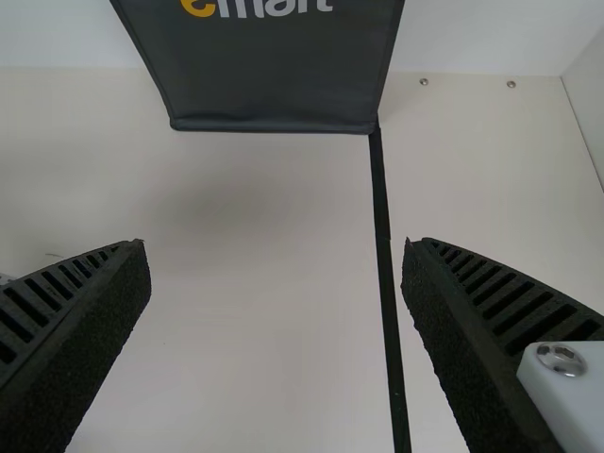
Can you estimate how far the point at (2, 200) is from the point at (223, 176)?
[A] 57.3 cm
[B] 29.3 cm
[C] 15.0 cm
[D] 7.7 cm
[B]
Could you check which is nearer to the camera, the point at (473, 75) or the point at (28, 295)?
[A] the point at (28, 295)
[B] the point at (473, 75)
[A]
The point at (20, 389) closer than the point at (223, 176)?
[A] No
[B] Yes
[B]
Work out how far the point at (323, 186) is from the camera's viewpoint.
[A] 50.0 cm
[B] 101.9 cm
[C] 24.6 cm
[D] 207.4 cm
[A]
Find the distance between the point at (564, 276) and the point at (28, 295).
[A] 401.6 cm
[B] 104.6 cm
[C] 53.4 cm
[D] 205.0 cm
[C]
